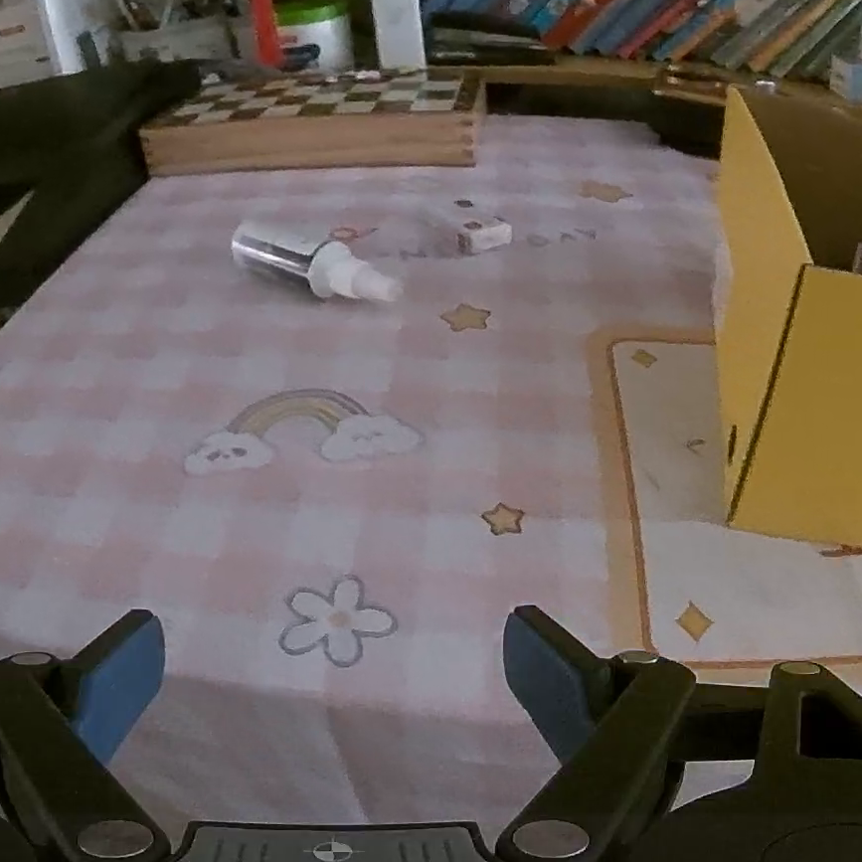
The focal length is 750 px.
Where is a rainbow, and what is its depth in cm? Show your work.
Pixel: (319, 405)
Edge pixels: (233, 419), (362, 406)
Size in pixels = √((362 - 233)² + (419 - 406)²) = 130 px
Actual size ≈ 6.1 cm
Depth = focal length × actual size / size in pixels = 750 × 6.1 / 130 = 35.2 cm
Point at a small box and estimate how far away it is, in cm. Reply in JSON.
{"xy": [15, 46], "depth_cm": 78.0}
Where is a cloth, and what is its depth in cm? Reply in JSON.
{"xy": [330, 494], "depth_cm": 30.4}
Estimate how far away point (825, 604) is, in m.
0.228
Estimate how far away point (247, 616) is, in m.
0.263
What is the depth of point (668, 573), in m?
0.252
